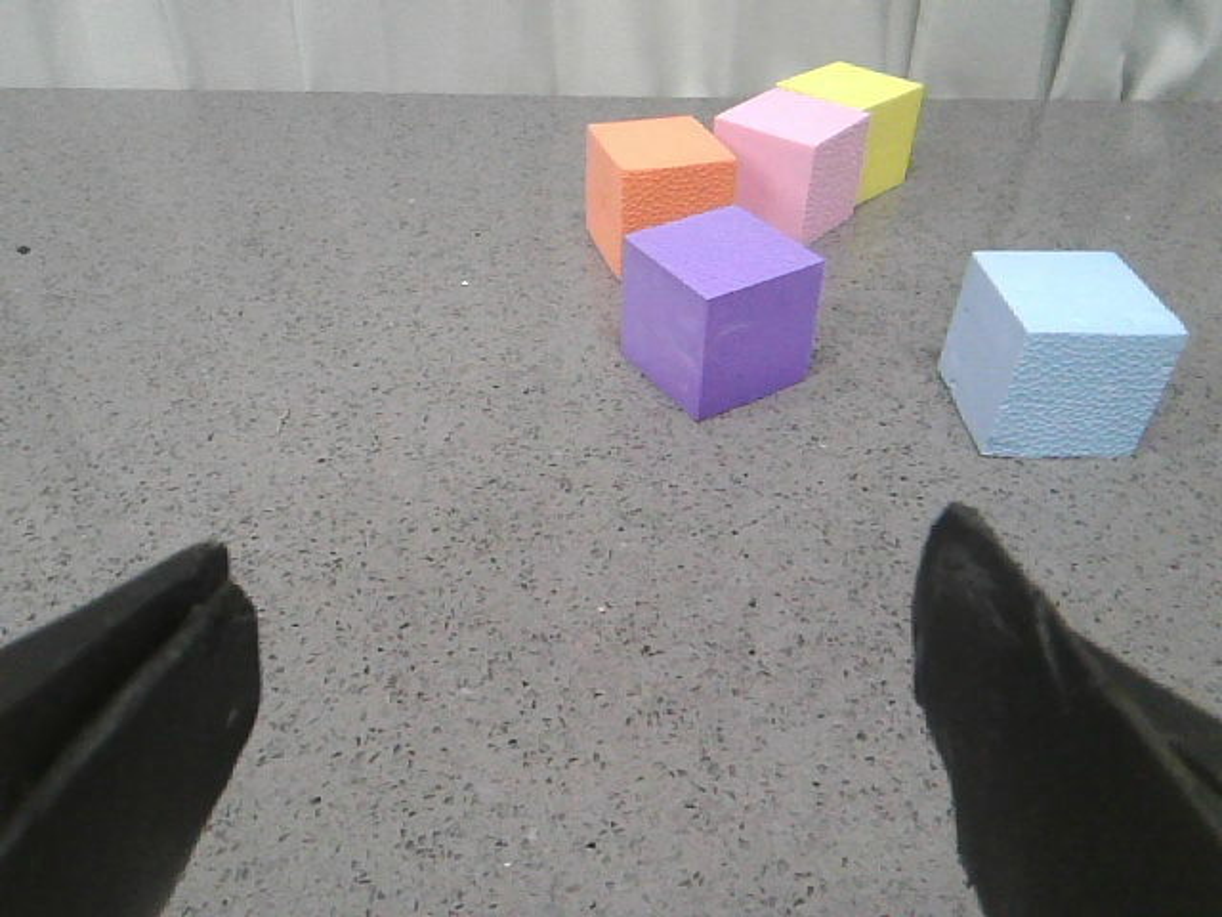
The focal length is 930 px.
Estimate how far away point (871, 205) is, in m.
0.554
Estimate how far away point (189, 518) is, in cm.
33.8
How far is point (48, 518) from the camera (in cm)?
33.8
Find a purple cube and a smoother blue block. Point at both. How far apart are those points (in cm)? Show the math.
Purple cube: pixel (722, 291), depth ≈ 35.5 cm
Smoother blue block: pixel (1062, 348), depth ≈ 34.1 cm
Gap in the image plane ≈ 12.3 cm
Depth gap = 35.5 − 34.1 = 1.4 cm
Straight-line distance = √(gap in the image plane² + depth gap²) = √(12.3² + 1.4²) = 12.4 cm
